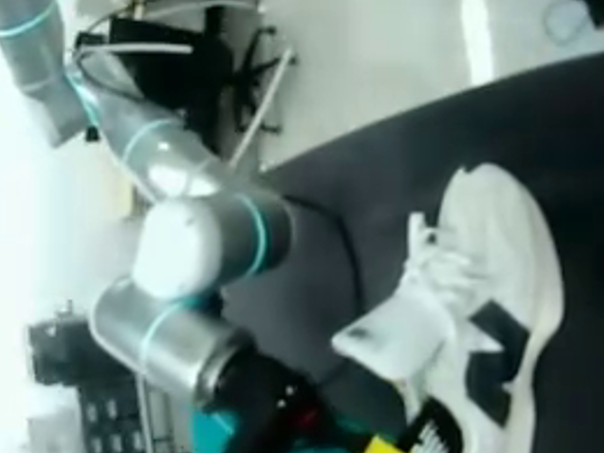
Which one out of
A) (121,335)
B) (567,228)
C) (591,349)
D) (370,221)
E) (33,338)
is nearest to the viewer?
(591,349)

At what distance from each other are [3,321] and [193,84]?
6.212ft

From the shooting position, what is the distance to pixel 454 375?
0.345 metres

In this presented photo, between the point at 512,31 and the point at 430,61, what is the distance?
410 millimetres

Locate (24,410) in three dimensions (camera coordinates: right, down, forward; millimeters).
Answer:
(-1853, 1128, 2689)

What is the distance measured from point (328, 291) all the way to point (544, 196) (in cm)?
37.1

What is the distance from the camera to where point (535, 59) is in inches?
44.41

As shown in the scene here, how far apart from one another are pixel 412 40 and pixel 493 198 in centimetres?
146.4

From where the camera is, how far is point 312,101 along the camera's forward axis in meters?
2.302

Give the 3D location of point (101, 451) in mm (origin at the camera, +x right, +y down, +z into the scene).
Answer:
(-1238, 1307, 2549)

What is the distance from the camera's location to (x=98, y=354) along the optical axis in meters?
2.612

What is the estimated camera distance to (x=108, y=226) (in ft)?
10.034

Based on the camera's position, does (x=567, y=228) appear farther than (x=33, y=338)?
No

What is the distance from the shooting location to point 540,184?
37.8 centimetres

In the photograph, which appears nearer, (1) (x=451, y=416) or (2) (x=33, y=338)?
(1) (x=451, y=416)

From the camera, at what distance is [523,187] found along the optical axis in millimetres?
392

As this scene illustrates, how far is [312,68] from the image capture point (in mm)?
2301

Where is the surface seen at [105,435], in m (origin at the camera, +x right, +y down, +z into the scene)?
(-1.200, 1.207, 2.577)

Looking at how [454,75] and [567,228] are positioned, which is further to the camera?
[454,75]

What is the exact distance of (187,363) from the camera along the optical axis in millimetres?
439

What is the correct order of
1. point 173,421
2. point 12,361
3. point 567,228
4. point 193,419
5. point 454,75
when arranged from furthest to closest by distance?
point 173,421
point 12,361
point 454,75
point 193,419
point 567,228

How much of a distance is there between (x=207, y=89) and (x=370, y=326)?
90.09 inches

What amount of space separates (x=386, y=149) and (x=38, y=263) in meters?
2.893
